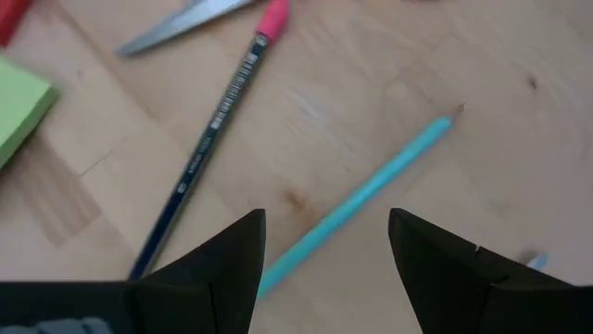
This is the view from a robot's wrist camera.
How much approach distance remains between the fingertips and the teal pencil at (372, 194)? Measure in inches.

The forward offset of the teal pencil at (372, 194) from the gripper's fingertips along the tool axis is 1.3 in.

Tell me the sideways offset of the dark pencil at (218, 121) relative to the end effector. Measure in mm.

The side-to-side move that centers the gripper on the dark pencil at (218, 121) is 49 mm to the left.

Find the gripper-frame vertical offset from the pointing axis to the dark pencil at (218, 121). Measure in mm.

For the arm to point straight at the dark pencil at (218, 121), its up/down shift in the gripper's own frame is 27 mm up.

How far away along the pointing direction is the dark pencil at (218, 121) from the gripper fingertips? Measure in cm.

Along the tool axis, the dark pencil at (218, 121) sits beyond the tool tip by 4.8 cm.

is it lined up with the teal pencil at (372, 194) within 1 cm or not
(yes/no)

no

